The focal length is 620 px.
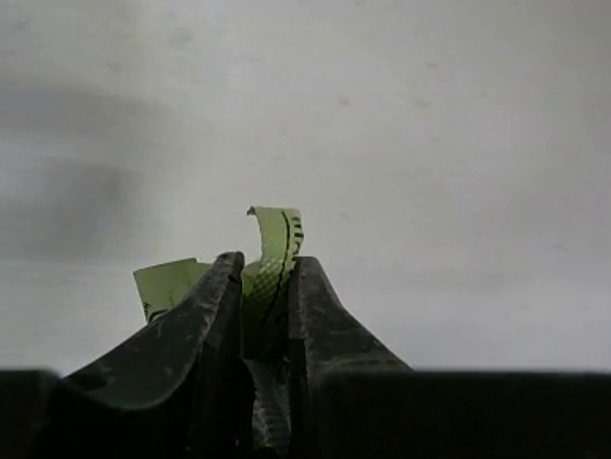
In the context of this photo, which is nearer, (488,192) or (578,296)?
(488,192)

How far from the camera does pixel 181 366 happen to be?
0.267 ft

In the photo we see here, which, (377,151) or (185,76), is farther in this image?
(377,151)

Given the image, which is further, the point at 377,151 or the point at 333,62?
the point at 377,151

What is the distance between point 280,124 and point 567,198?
0.22 meters

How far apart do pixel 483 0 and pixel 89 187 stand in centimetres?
14.6

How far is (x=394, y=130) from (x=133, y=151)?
101 mm

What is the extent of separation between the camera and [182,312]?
10.4 cm

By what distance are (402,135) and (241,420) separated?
158mm

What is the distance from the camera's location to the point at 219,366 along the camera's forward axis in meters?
0.08

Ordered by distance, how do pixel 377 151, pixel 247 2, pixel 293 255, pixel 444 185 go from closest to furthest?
pixel 293 255, pixel 247 2, pixel 377 151, pixel 444 185

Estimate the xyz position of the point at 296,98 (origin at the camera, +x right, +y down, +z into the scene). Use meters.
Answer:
(-0.003, -0.042, 0.197)

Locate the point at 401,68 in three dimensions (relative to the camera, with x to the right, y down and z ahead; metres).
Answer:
(0.033, -0.056, 0.214)

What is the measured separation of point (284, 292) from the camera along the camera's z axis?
0.13 metres

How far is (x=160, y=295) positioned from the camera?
0.546ft

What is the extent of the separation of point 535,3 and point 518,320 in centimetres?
25.6

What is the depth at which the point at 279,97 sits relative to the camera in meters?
0.19

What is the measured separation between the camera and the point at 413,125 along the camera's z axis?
23.7cm

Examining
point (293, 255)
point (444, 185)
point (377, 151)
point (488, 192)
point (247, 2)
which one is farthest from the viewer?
point (488, 192)

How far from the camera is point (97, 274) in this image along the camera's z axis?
20.0 cm

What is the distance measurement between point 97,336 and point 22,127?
0.296 ft

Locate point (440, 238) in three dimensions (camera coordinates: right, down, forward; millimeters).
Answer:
(65, 4, 303)

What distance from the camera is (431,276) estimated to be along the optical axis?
0.32m
